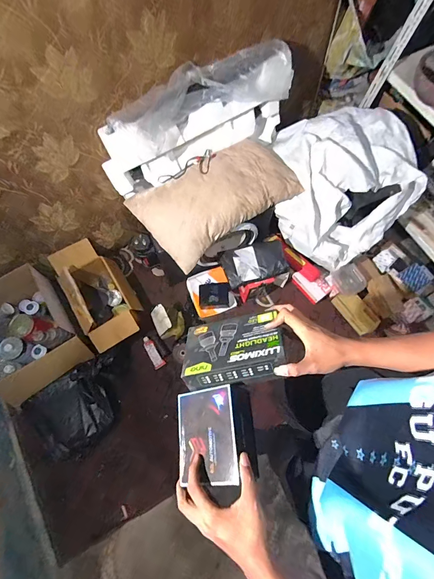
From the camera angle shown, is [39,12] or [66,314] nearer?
[39,12]

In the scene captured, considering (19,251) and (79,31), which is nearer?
(79,31)

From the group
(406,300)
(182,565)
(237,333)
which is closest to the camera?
(237,333)

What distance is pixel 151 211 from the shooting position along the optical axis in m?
1.13

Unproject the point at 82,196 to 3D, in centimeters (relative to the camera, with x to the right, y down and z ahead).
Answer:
(-54.9, -37.6, 120.7)

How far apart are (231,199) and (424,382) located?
93.8cm

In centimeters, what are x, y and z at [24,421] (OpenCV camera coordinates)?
(-78.7, 53.7, 121.3)

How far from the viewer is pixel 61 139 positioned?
995mm

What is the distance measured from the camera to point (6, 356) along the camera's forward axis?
4.029ft

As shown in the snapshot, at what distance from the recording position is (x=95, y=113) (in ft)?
3.27

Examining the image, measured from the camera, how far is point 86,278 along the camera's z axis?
1341mm

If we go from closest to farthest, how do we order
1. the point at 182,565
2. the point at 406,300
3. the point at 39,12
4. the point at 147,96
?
the point at 39,12 < the point at 147,96 < the point at 182,565 < the point at 406,300

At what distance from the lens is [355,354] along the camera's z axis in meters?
0.48

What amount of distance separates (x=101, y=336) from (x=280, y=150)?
108.6 centimetres

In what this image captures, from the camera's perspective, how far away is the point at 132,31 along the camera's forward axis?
2.819 feet

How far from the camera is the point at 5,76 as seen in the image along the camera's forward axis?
2.592 feet

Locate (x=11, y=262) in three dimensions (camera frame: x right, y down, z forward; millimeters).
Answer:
(-871, -115, 1257)

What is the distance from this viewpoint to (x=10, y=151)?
3.091 ft

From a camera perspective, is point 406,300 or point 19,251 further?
point 406,300

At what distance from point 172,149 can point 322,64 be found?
823 millimetres

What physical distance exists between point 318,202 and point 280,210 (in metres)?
0.16

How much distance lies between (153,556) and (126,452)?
0.39m

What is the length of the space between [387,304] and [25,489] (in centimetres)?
175.5
